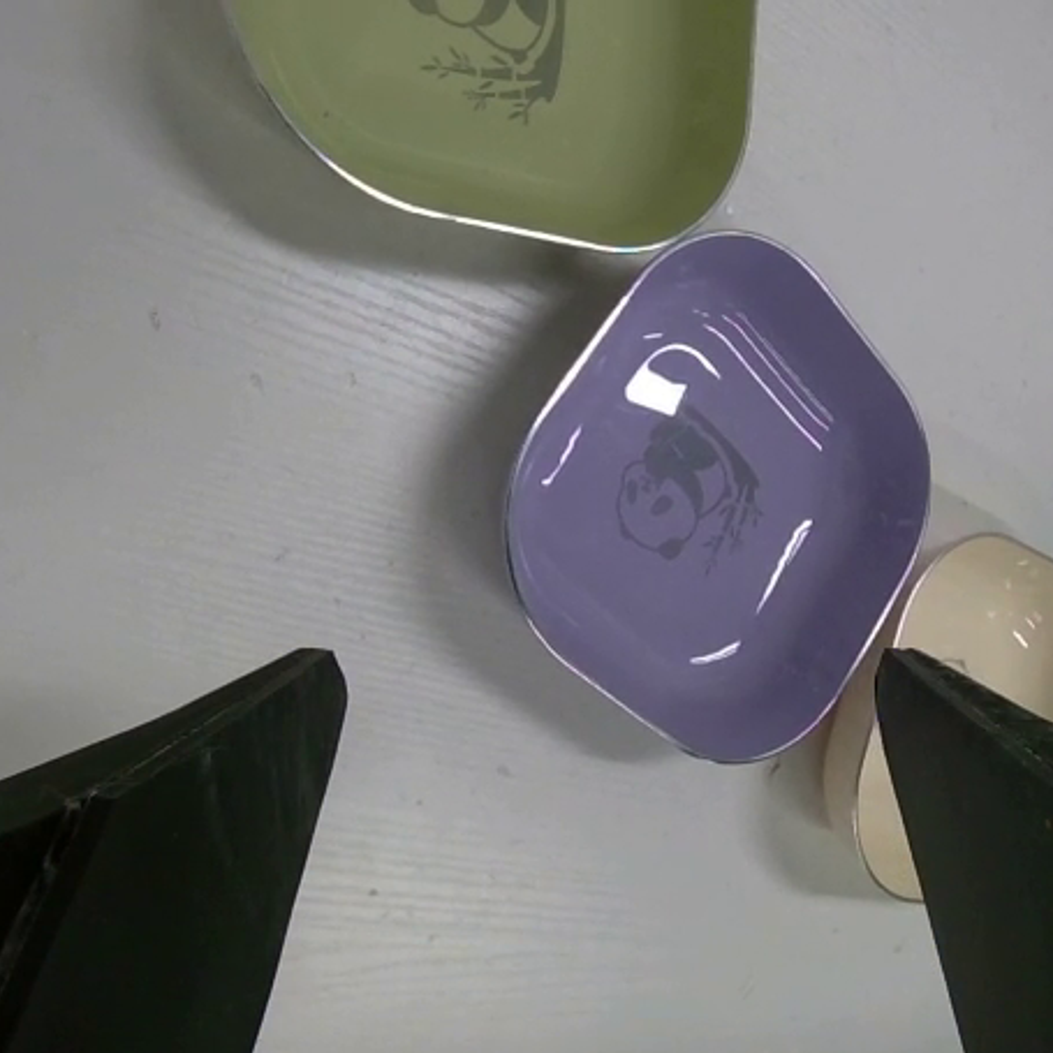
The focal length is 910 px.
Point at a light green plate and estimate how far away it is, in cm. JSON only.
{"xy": [570, 121], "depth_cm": 26.5}
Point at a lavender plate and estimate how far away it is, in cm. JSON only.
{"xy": [718, 507], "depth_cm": 31.1}
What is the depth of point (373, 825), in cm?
25.9
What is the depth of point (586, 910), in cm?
30.1
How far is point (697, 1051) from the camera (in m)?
0.335
